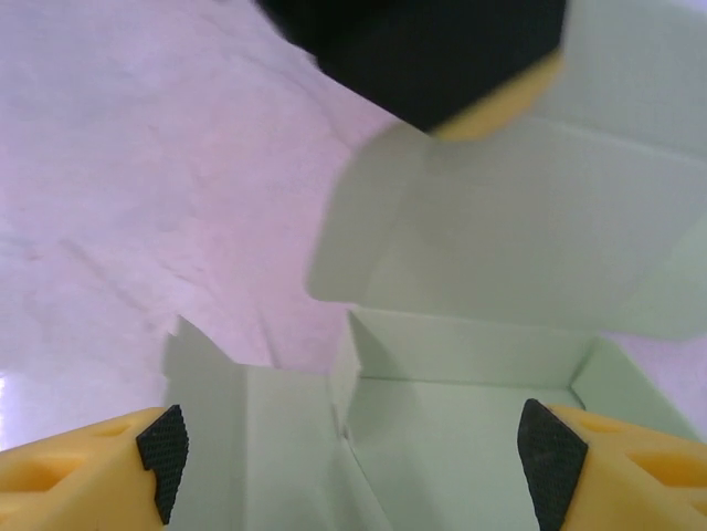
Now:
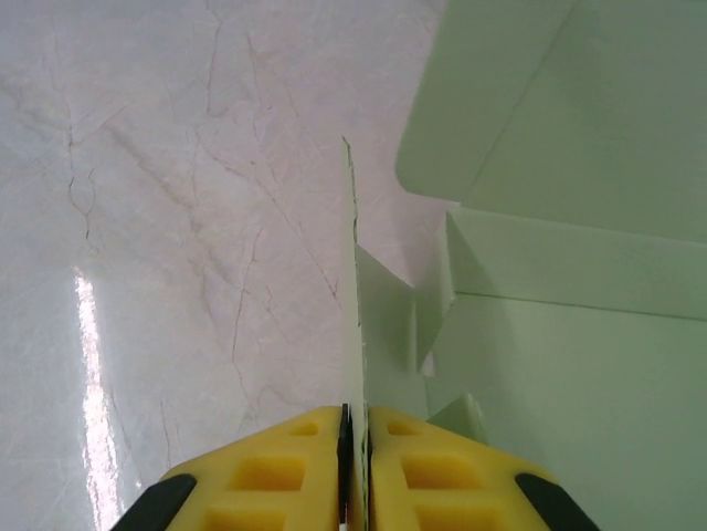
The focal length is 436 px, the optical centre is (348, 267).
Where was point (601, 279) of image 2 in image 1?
[481, 352]
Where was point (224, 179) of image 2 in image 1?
[175, 285]
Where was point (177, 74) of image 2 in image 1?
[131, 195]
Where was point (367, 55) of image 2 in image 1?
[293, 179]
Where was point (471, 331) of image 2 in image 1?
[387, 402]
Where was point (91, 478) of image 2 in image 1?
out of view
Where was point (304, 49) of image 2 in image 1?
[241, 174]
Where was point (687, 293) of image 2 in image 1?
[544, 359]
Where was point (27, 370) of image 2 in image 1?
out of view
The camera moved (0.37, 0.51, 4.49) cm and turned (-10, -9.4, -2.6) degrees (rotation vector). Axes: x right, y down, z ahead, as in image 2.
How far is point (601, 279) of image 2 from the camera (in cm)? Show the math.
Same point in image 1: (481, 352)
Lens distortion: small
With the camera's turn undone = (481, 352) rotated by (10, 9.4, 2.6) degrees = (558, 286)
Parallax in x = 558 - 601 = -43 px
Pixels from centre = 558 - 348 = 210 px
Depth = (focal length × move right - pixels from centre × move ahead) / parallax = (436 × 0.37 - 210 × 4.49) / (-43) = (161.32 - 942.9) / (-43) = -781.58 / (-43) = 18.2 cm
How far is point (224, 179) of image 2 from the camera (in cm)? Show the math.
Same point in image 1: (175, 285)
Lens distortion: small
With the camera's turn undone = (175, 285) rotated by (10, 9.4, 2.6) degrees = (253, 203)
Parallax in x = 253 - 224 = 29 px
Pixels from centre = 253 - 348 = -95 px
Depth = (focal length × move right - pixels from centre × move ahead) / parallax = (436 × 0.37 - (-95) × 4.49) / 29 = (161.32 - (-426.55)) / 29 = 587.87 / 29 = 20.3 cm
